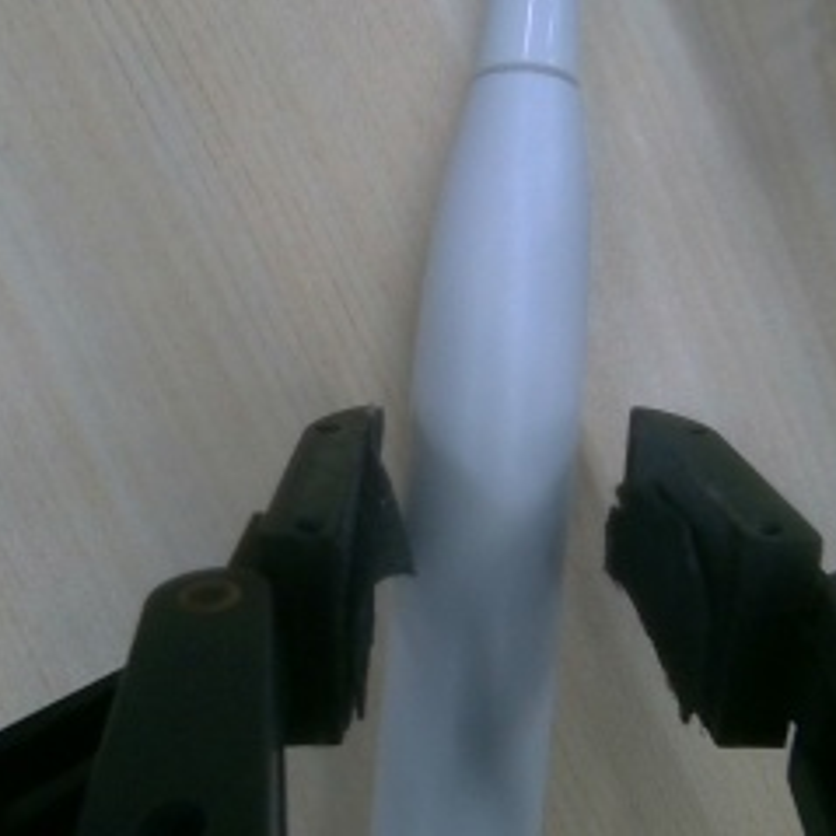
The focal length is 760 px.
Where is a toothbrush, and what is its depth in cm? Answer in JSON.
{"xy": [498, 355], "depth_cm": 9.1}
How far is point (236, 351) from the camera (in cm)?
12.2
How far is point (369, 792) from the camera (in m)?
0.126
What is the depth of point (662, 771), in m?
0.128
